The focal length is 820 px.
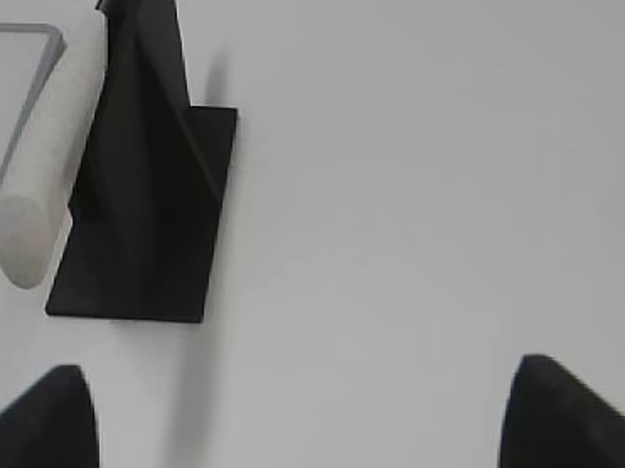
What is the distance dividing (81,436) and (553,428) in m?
0.060

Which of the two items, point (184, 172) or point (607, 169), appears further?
point (607, 169)

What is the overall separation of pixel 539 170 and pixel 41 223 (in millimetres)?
312

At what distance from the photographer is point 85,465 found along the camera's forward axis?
11.1 cm

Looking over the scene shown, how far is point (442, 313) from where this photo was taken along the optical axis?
0.420 meters

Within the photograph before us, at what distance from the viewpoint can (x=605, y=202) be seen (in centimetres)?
47.1

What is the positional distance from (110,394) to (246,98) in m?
0.217

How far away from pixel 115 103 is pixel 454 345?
19.7 cm

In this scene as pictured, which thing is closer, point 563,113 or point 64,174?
point 64,174

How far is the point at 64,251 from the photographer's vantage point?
17.25 inches

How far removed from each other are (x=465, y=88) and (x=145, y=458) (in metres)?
0.307

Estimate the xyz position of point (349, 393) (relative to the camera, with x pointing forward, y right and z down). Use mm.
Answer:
(390, 18, 76)

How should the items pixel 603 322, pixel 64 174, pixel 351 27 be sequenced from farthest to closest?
pixel 351 27, pixel 603 322, pixel 64 174

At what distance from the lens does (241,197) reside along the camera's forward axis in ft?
1.538

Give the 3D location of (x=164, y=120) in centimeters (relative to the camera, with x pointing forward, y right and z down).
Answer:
(41.1, -7.3, -5.6)

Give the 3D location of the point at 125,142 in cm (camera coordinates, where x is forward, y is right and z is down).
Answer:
(36.7, -8.3, -4.1)

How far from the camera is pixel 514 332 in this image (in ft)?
1.357

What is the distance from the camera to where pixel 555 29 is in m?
0.572

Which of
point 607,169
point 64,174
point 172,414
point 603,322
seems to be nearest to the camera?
point 64,174

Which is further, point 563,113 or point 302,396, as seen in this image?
point 563,113

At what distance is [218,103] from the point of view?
20.47 inches

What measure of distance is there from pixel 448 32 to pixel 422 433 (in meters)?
0.302

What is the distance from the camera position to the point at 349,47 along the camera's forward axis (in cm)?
55.7
